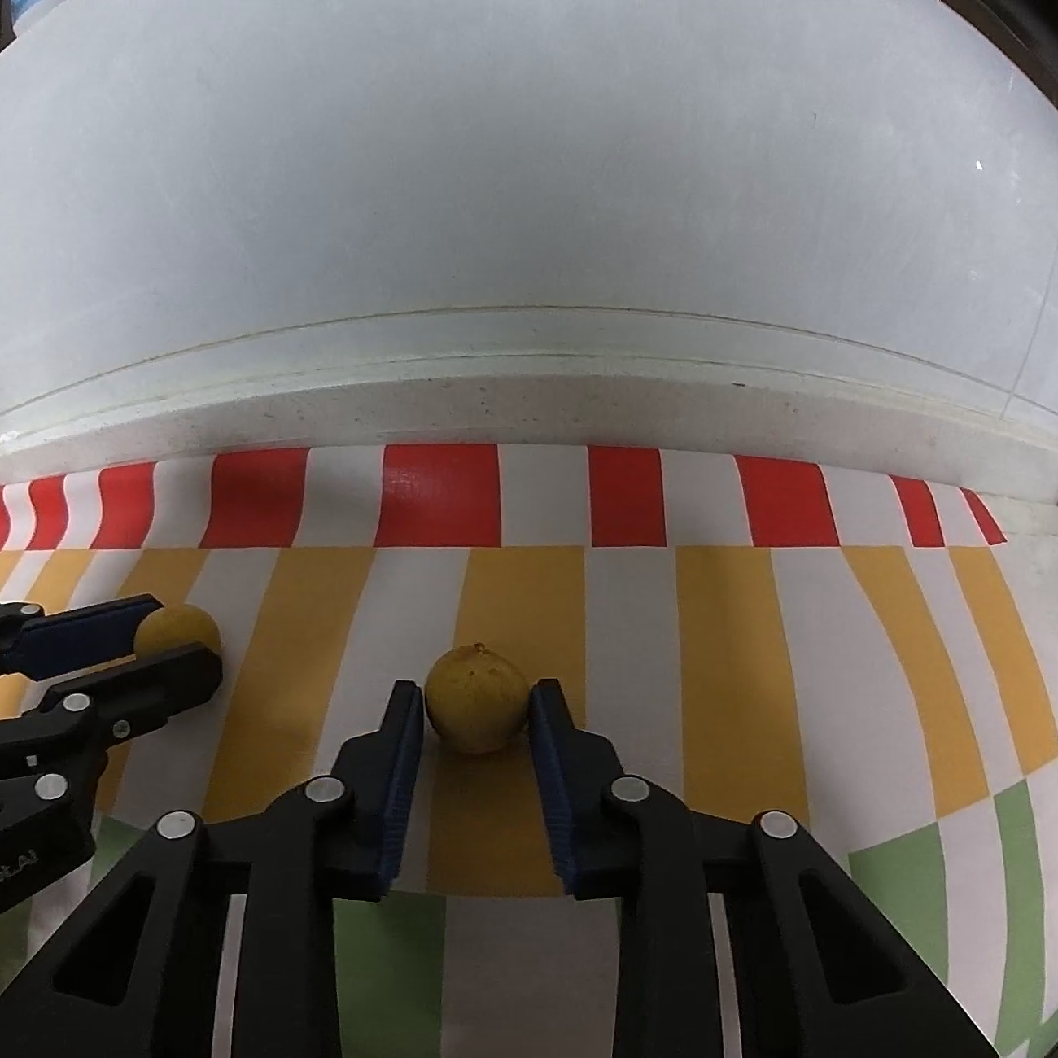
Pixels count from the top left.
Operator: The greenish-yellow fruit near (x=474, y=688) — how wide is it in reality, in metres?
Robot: 0.026 m
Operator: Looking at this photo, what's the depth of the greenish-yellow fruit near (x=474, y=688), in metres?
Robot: 0.113 m
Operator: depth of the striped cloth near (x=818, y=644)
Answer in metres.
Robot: 0.133 m
